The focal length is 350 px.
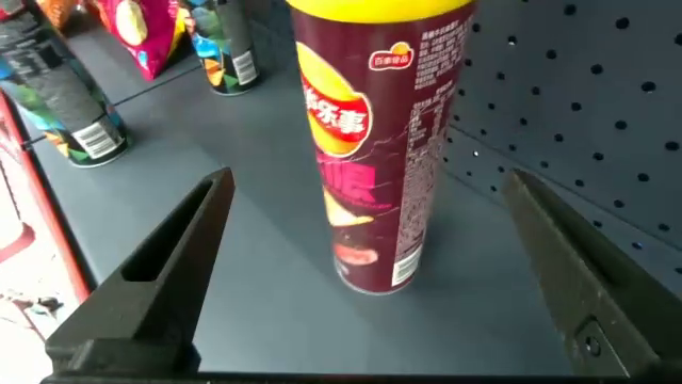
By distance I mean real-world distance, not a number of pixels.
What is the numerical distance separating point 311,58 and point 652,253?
261 mm

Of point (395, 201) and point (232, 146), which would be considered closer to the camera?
point (395, 201)

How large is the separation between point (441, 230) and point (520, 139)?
9.3 centimetres

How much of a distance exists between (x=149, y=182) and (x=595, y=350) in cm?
36.6

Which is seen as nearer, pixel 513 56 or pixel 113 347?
pixel 113 347

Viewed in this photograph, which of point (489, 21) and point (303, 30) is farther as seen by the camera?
point (489, 21)

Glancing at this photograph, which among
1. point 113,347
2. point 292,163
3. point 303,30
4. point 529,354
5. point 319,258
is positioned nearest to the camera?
point 113,347

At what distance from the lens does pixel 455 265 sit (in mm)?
273

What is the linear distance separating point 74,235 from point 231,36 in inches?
9.80

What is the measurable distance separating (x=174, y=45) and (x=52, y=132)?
8.44 inches

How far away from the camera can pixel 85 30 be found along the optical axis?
585mm

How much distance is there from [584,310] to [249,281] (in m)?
0.23

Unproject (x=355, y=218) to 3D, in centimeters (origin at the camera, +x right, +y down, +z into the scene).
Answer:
(0.7, 1.3, 18.5)

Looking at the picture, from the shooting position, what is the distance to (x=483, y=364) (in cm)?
22.8

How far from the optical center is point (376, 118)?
0.13m

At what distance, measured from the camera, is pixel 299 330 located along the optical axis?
0.804 feet

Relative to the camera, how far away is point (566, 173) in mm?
248

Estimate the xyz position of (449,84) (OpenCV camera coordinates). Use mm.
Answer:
(40, -41, 131)

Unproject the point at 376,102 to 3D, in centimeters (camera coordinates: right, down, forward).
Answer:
(1.2, -3.2, 12.4)

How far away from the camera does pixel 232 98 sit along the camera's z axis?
16.92 inches

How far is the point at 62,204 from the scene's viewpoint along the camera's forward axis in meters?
0.33

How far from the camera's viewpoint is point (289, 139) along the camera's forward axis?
0.38m

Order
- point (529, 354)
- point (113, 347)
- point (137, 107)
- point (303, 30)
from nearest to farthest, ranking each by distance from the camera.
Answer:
point (113, 347)
point (303, 30)
point (529, 354)
point (137, 107)
